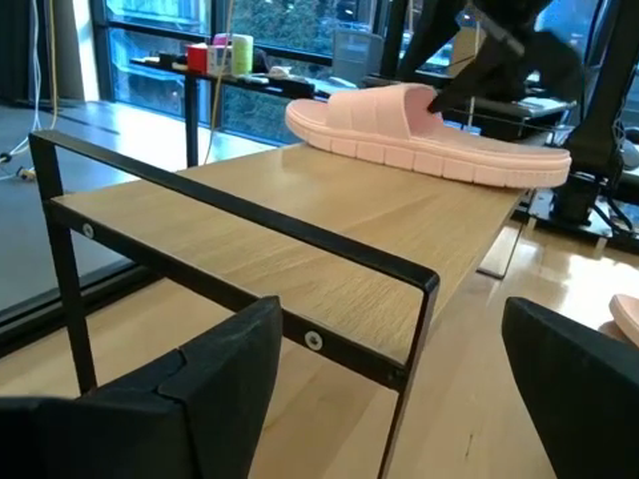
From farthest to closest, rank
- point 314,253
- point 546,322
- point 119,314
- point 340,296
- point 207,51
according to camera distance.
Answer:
point 207,51
point 119,314
point 314,253
point 340,296
point 546,322

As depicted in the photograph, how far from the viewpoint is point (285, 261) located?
0.198m

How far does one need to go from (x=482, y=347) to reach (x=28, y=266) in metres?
2.402

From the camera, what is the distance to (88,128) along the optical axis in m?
3.543

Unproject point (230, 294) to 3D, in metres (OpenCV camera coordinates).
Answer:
(-0.035, 0.022, 0.177)

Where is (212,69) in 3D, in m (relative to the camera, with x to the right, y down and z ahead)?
(-0.527, -0.842, 2.180)

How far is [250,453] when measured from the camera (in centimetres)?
8.5

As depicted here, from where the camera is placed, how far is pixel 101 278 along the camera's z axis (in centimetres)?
38.1

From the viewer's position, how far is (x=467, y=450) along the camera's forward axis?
0.920ft

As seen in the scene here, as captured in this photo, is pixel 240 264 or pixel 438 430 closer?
pixel 240 264

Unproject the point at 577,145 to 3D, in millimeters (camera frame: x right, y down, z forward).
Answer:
(391, -143, 623)

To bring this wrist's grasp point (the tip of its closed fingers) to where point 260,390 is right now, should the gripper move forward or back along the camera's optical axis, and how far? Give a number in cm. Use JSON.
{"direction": "back", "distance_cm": 2.0}

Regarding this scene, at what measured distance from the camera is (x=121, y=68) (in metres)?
4.007

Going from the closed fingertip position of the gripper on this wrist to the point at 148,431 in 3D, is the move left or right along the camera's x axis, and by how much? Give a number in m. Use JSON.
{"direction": "left", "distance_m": 0.038}

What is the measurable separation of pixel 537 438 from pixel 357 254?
0.822ft

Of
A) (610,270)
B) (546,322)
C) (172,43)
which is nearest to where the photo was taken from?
(546,322)

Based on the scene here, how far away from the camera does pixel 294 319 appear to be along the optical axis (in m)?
0.162

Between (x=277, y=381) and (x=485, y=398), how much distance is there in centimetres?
16.2

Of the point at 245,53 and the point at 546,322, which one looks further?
the point at 245,53

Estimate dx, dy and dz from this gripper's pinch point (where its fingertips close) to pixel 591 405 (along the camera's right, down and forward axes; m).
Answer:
(0.027, 0.008, -0.041)

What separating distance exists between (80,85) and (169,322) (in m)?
4.356

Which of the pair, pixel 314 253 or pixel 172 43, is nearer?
pixel 314 253

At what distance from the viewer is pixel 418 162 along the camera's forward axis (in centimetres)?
35.3

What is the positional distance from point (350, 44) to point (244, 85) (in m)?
1.324

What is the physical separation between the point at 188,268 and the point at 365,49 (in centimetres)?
324.2

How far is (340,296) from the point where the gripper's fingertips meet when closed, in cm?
6.7

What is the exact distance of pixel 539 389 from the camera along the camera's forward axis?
0.083 metres
